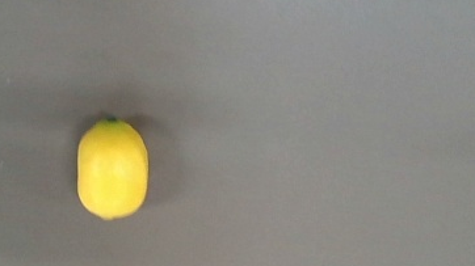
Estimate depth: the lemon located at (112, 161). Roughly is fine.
About 0.43 m.

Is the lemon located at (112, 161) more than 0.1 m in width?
no

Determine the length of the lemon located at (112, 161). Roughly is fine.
Probably 0.09 m.

